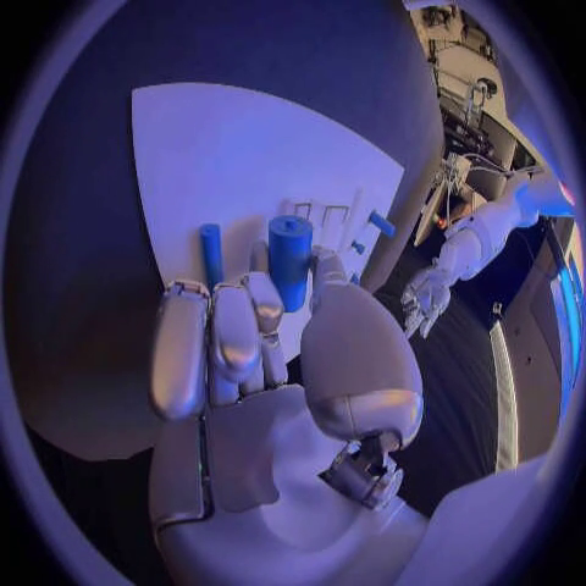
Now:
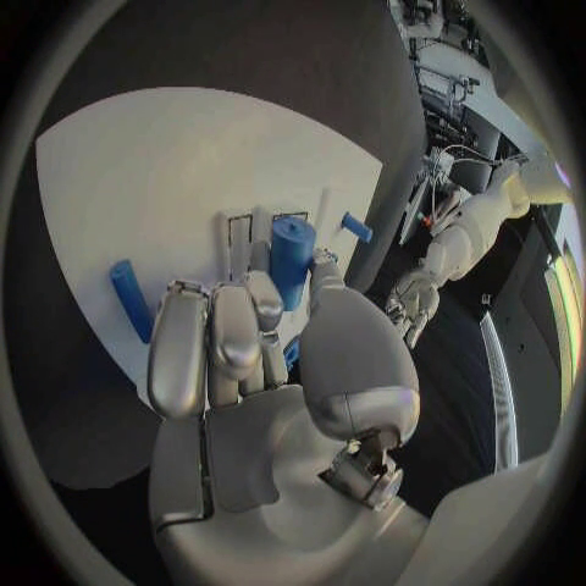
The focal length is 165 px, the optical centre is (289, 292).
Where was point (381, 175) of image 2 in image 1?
[402, 178]
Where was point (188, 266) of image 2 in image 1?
[258, 238]
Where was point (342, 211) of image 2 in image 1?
[370, 208]
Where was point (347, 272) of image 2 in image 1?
[367, 264]
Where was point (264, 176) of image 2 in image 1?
[319, 174]
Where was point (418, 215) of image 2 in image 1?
[433, 217]
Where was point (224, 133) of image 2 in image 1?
[297, 138]
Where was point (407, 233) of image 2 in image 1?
[422, 234]
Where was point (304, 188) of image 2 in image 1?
[345, 187]
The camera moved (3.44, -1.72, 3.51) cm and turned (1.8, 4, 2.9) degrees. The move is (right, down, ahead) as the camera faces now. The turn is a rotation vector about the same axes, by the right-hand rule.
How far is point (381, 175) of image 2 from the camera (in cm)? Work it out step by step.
Match in image 1: (402, 178)
Lens distortion: too large to triangulate
Depth: about 25.9 cm
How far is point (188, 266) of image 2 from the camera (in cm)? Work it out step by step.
Match in image 1: (258, 238)
Lens distortion: too large to triangulate
Depth: about 10.8 cm
